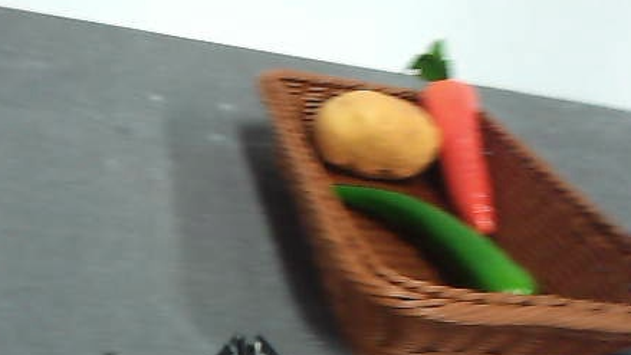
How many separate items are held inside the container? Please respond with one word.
Three

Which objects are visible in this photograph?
Wicker basket, carrot, yellowish potato-like item, long green vegetable

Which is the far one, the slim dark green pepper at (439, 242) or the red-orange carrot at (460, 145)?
The red-orange carrot is further away.

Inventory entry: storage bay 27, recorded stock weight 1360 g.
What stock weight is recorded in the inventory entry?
The recorded stock weight is 1360 g.

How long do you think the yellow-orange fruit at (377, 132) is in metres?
That's around 0.090 metres.

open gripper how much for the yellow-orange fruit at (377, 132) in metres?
It measures about 0.063 metres.

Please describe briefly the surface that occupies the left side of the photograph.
A plain grey surface

